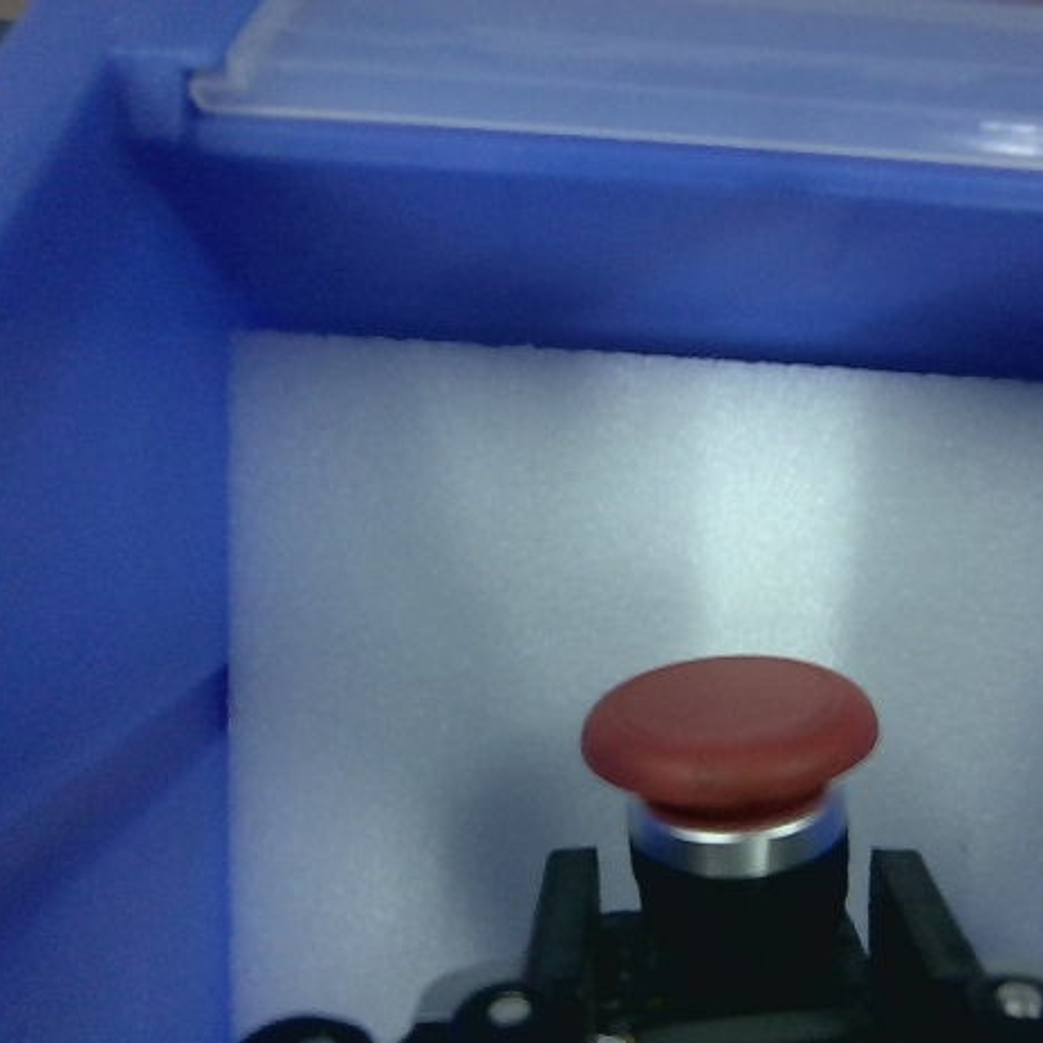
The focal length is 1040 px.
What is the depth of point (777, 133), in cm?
12.3
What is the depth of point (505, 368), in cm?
16.3
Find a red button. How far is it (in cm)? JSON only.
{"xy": [730, 741], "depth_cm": 13.9}
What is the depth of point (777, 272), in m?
0.14
